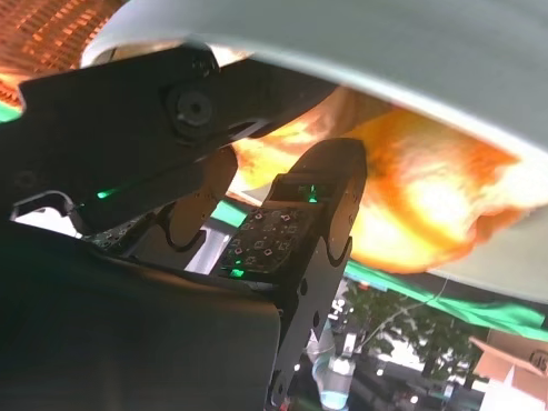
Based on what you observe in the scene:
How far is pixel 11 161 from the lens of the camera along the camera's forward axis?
0.06m

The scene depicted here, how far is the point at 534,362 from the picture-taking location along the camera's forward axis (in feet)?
6.18

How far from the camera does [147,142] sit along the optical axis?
0.07 m

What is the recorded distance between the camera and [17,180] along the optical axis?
0.06 meters

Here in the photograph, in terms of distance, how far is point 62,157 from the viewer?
2.58 inches

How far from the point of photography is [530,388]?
1885 millimetres

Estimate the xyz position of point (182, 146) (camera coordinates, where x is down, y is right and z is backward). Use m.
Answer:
(-0.011, -0.016, -0.077)

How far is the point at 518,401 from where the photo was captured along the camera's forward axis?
211.0cm

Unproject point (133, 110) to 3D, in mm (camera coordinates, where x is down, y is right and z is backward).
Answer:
(-16, -23, -71)

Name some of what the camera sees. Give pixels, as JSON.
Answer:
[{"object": "bread", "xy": [426, 193]}]

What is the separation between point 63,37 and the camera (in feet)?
0.85

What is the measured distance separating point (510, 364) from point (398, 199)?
2210mm

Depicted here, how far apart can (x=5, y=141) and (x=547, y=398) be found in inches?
92.01
